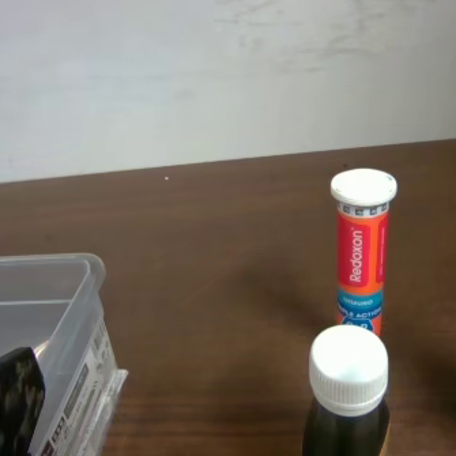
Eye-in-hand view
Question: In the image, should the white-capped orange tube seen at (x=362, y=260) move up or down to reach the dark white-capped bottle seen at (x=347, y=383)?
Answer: down

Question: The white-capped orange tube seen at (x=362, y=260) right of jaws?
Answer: Yes

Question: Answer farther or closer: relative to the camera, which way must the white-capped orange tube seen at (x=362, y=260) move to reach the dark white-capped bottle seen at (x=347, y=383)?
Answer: closer

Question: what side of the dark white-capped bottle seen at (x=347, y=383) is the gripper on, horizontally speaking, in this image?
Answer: left

